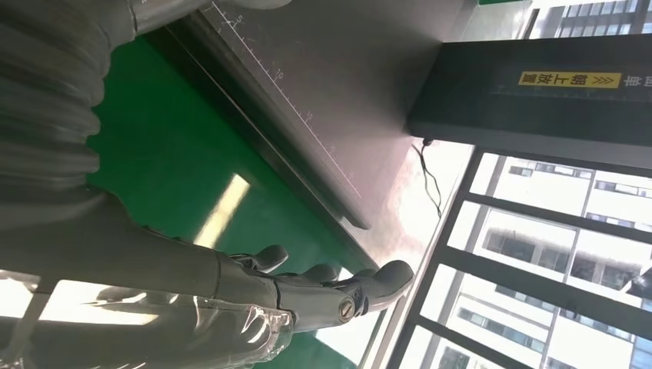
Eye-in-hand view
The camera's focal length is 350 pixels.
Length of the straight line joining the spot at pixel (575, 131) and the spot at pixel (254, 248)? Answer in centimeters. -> 27.5 cm
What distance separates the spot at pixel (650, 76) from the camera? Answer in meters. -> 0.235 m
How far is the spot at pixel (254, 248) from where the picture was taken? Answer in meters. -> 0.315 m
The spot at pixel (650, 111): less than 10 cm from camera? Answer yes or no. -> no
